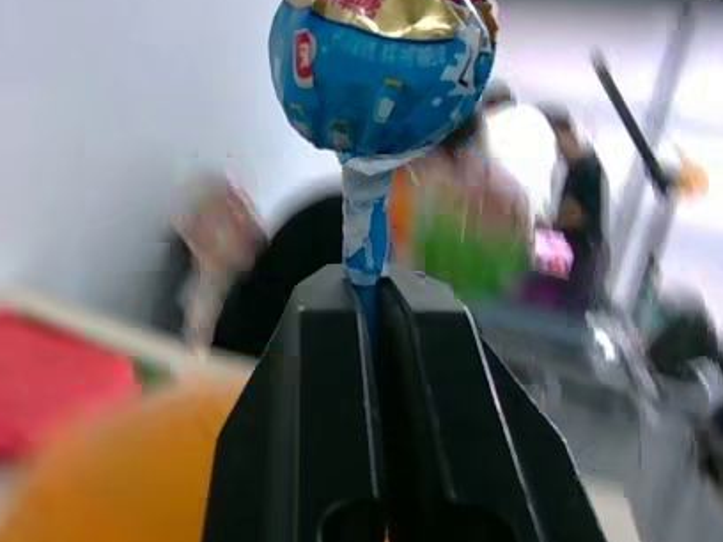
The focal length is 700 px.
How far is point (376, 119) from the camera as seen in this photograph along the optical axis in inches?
3.54

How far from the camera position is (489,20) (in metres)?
0.10

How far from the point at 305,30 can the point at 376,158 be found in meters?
0.02

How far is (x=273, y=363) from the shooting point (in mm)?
71

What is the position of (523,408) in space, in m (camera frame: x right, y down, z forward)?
(0.015, 0.013, 0.068)

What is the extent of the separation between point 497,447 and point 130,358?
0.73 metres

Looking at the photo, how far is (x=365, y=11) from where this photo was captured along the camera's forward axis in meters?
0.09

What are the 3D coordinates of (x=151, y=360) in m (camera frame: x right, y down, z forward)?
(-0.233, 0.099, 0.768)

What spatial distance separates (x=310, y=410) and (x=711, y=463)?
0.26m

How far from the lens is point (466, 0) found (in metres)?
0.09

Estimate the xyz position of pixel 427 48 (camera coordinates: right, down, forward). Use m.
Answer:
(0.008, -0.028, 0.089)

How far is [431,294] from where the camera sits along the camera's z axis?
88mm

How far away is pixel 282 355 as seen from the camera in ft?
0.23

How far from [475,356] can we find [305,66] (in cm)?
4.5

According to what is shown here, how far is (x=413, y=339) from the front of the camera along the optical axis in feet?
0.25

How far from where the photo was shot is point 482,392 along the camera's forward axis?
67 mm
